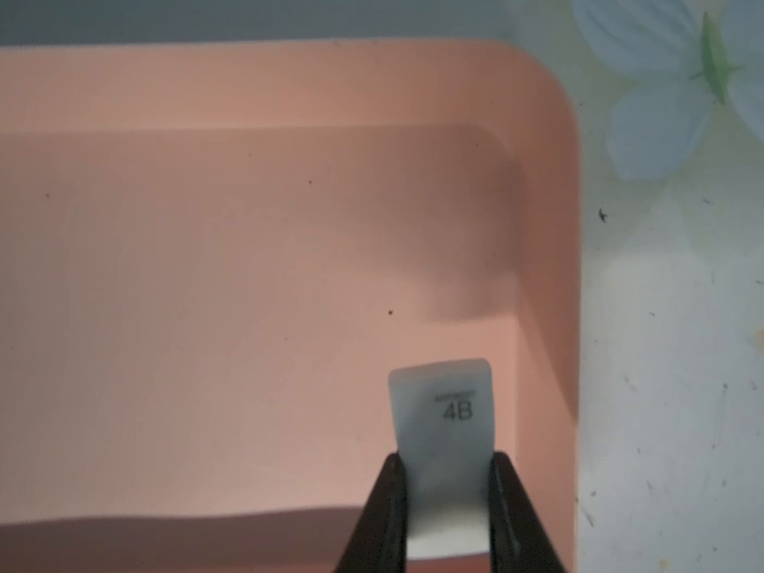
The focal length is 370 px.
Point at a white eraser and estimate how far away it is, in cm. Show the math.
Position in the image: (442, 411)
Endpoints: (403, 464), (492, 454)
Apparent size = √((492 - 403)² + (464 - 454)²) = 90 px
Physical size ≈ 2.1 cm
Distance = focal length × physical size / apparent size = 370 × 2.1 / 90 = 8.6 cm
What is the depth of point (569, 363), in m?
0.150
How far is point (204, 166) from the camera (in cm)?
13.6
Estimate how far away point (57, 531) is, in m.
0.148
